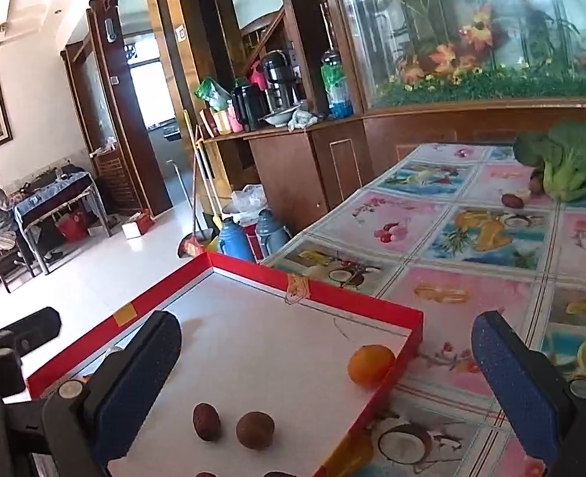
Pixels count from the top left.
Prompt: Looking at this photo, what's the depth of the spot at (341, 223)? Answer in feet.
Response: 1.5

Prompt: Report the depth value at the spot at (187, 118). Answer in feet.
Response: 6.7

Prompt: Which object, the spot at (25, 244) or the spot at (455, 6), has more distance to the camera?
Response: spot at (25, 244)

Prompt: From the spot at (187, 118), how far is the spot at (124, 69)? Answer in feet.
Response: 5.8

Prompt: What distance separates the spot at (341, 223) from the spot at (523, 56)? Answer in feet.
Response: 3.6

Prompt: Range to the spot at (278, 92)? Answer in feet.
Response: 5.7

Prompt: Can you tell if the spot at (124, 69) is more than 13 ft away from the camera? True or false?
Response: false

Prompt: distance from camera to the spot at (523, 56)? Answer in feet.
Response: 3.1

